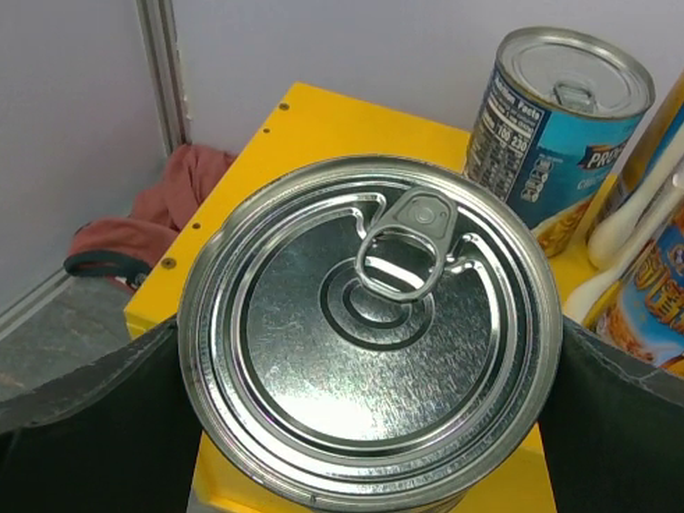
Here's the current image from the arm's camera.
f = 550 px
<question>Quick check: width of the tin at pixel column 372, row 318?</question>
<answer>8.1 cm</answer>
